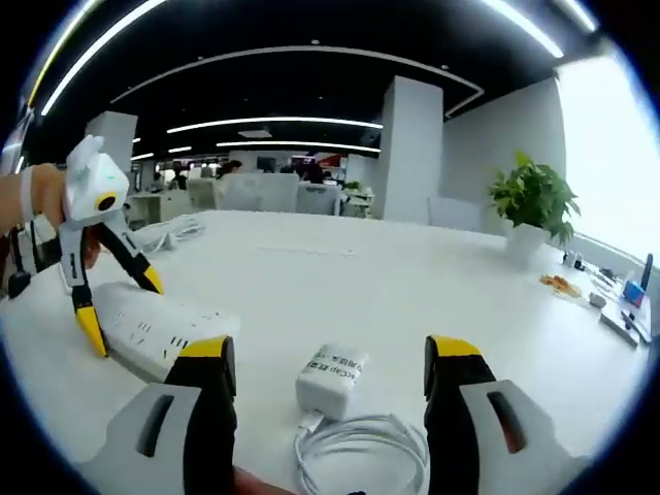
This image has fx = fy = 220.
Input: Depth to pixel 441,83, please.
Output: 2.06 m
Input: From the camera, how far is pixel 295,159?
Output: 4.44 m
Input: Which of the two, pixel 493,161 or pixel 416,230, is further from the camera?
Output: pixel 493,161
Input: Measure how far pixel 397,90 and pixel 441,83 are from each other.
Output: 0.72 m
